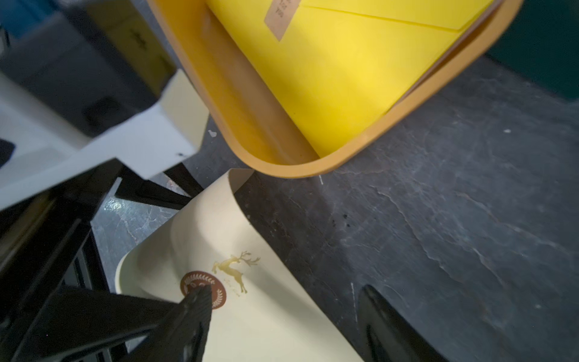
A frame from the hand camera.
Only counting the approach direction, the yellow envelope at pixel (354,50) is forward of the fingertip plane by 8.7 cm.
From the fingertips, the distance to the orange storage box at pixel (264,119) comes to 14.0 cm.
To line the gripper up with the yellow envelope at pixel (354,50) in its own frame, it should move 4.4 cm to the right and 9.9 cm up.
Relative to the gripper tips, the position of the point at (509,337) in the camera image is lower.
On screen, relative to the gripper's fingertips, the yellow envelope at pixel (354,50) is higher.
